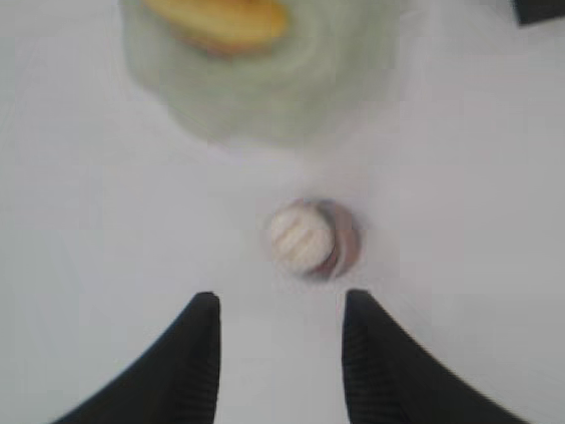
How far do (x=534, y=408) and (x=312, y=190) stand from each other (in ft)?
0.714

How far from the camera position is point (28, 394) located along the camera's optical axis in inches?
16.75

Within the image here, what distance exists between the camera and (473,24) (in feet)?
1.238

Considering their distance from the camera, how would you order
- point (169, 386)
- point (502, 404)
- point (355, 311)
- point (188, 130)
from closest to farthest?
point (169, 386), point (355, 311), point (502, 404), point (188, 130)

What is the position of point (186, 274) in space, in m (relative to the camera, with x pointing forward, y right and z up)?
(0.405, -0.079, -0.051)

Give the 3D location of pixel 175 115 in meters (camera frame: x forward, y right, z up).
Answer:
(0.417, -0.091, 0.082)

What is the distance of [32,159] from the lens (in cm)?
44.0

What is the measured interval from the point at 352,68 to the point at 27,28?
304mm

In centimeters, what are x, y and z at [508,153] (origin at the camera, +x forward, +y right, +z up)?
(36.5, 16.5, 4.3)

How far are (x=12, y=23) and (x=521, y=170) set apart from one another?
46.0 cm

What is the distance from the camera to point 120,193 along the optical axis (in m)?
0.421

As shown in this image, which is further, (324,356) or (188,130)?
(188,130)

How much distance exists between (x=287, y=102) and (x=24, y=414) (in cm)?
34.5

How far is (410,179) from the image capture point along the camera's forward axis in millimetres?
377

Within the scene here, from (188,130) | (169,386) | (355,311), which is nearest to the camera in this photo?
(169,386)

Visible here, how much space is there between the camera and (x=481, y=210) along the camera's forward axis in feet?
1.201

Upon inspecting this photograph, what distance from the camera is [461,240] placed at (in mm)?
367

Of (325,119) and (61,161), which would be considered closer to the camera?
(325,119)

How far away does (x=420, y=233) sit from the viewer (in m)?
0.373

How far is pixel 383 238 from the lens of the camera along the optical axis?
14.87 inches

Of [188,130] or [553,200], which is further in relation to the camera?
[188,130]

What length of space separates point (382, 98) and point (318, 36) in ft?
0.236

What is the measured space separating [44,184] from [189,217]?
0.140 metres
